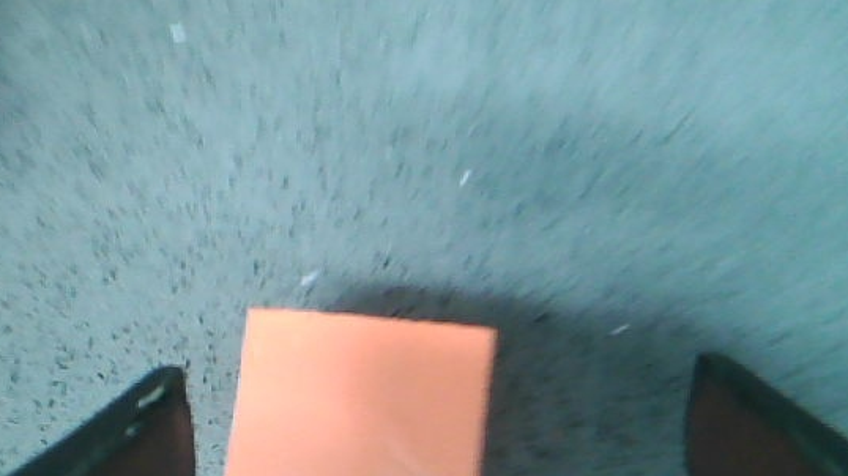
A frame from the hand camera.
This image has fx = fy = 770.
In gripper-forward terms, how far away is the orange block seen at (x=357, y=453) from the tips?
a. 47 millimetres
b. 92 millimetres
a.
Tell me how to nudge the arm so it's aiming right at the orange block seen at (x=357, y=453).
a. 22 millimetres to the right and 43 millimetres down
b. 22 millimetres to the left and 43 millimetres down
c. 22 millimetres to the right and 43 millimetres up
d. 22 millimetres to the left and 43 millimetres up
b.
